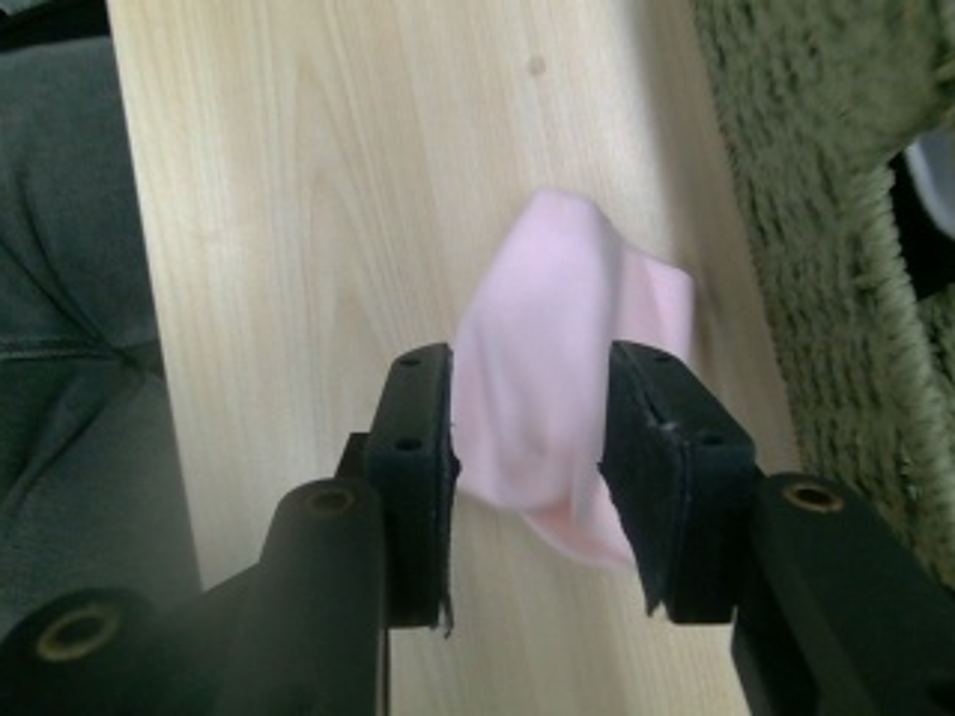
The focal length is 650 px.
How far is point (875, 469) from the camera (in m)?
0.146
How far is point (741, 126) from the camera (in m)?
0.184
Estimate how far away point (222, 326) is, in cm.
22.9
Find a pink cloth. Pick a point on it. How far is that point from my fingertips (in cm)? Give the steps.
Where the fingertips would meet: pixel (524, 395), depth ≈ 11.2 cm
Pink cloth: pixel (559, 371), depth ≈ 19.9 cm
Forward = object depth − fingertip depth = 19.9 − 11.2 = 8.7 cm
Right of the fingertips ≈ 1.8 cm
Down from the fingertips ≈ -0.2 cm
Straight-line distance = √(forward² + right² + down²) = √(8.7² + 1.8² + (-0.2)²) = 8.9 cm
